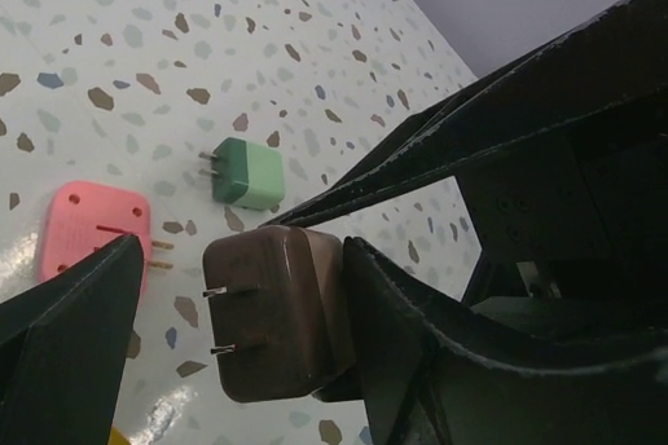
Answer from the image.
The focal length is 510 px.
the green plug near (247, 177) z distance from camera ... 33.4 cm
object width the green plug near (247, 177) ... 4.8 cm
